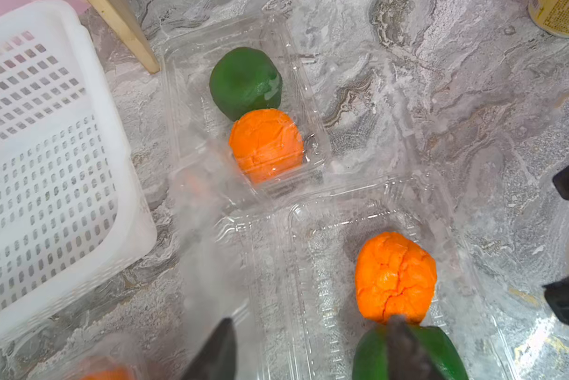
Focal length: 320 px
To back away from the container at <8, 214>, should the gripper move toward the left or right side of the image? Right.
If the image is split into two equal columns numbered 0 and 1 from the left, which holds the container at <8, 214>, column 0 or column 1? Column 0.
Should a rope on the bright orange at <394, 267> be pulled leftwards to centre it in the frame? Yes.
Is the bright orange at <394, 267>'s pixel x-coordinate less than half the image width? No.
